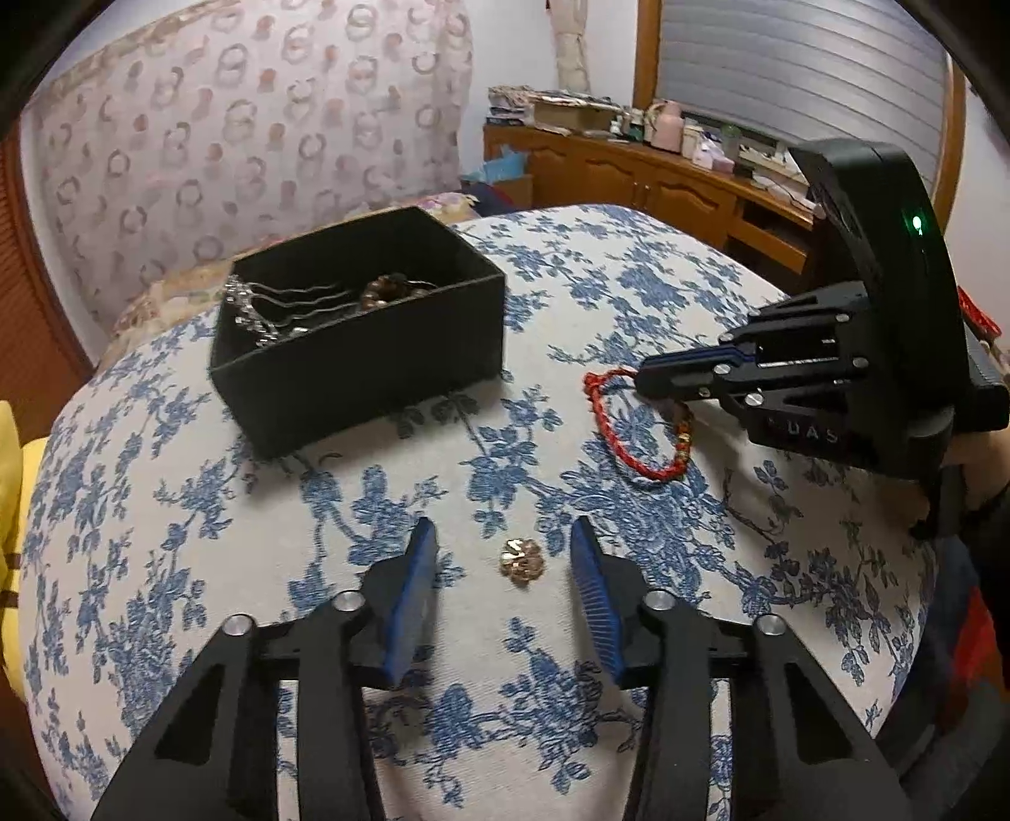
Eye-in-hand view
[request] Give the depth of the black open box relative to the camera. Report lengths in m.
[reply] around 0.139 metres
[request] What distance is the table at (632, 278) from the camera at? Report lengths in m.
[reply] around 0.276 metres
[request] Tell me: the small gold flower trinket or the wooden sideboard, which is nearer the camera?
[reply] the small gold flower trinket
